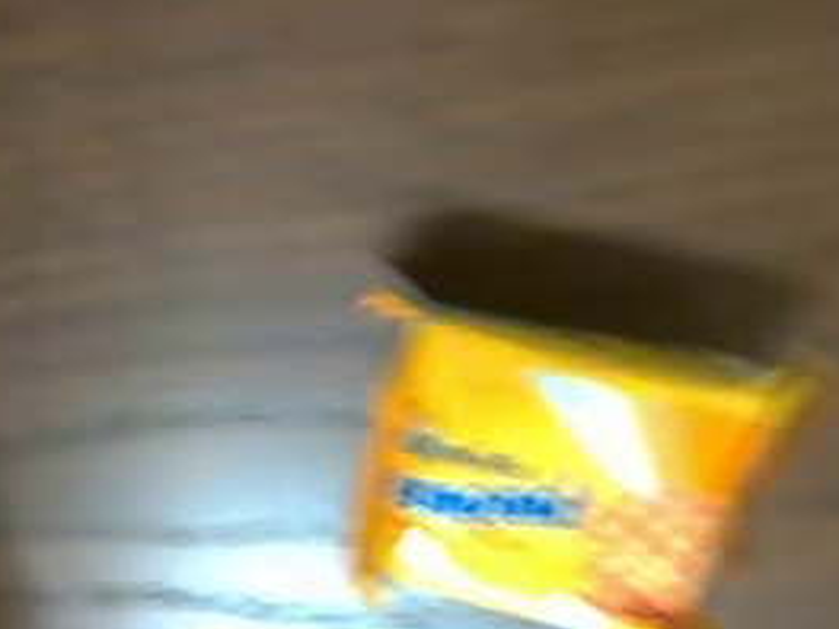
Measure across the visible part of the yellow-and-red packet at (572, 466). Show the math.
True span ≈ 5.0 cm
Opposite edges: (544, 622), (596, 336)
Span in the image = √((596 − 544)² + (622 − 336)²) = 291 px
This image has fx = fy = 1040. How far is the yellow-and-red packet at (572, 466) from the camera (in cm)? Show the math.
Distance from the camera = focal length × true span ÷ span in the image = 1040 × 5.0 ÷ 291 = 17.9 cm
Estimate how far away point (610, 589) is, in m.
0.175
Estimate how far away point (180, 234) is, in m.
0.191
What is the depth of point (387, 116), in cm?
18.1
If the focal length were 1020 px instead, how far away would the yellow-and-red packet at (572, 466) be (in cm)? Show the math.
Distance from the camera = focal length × true span ÷ span in the image = 1020 × 5.0 ÷ 291 = 17.5 cm
